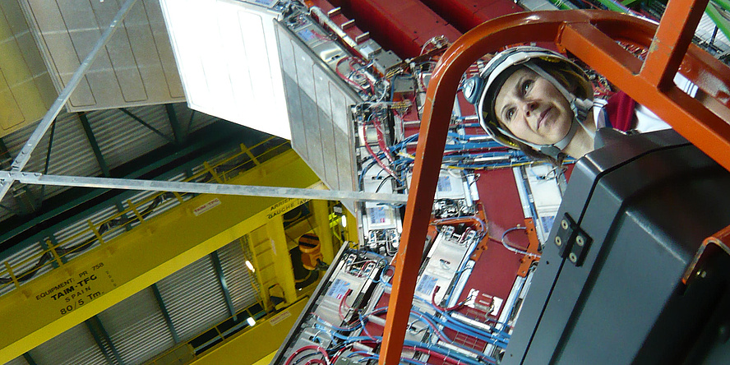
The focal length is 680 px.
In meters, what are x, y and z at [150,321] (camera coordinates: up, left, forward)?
(-3.18, 4.93, 15.70)

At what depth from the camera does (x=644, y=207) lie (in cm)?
228

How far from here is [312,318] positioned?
6.04 meters

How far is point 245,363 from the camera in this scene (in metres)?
15.5

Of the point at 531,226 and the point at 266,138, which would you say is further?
the point at 266,138

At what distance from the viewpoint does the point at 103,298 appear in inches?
478

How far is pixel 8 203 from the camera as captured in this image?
12.9 metres

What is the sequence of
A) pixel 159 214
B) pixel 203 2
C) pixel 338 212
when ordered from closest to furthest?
pixel 203 2 → pixel 338 212 → pixel 159 214

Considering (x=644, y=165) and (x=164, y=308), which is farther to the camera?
(x=164, y=308)

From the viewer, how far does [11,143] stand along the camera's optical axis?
41.4ft

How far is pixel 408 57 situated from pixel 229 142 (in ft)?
24.4

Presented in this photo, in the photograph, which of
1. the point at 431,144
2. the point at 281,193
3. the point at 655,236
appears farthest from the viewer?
the point at 281,193

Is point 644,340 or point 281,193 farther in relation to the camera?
point 281,193

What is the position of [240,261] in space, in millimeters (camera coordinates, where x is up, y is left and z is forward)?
(-1855, 2942, 16172)

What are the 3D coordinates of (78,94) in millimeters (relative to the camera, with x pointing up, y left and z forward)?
(1351, 4378, 10461)

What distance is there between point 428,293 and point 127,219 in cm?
989

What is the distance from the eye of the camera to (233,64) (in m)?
8.90

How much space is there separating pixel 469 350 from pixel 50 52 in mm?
7804

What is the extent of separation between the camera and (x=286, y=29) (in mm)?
7789

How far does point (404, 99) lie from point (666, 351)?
522 cm

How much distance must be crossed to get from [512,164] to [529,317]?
384cm

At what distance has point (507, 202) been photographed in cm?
632

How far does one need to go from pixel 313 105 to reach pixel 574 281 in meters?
5.67
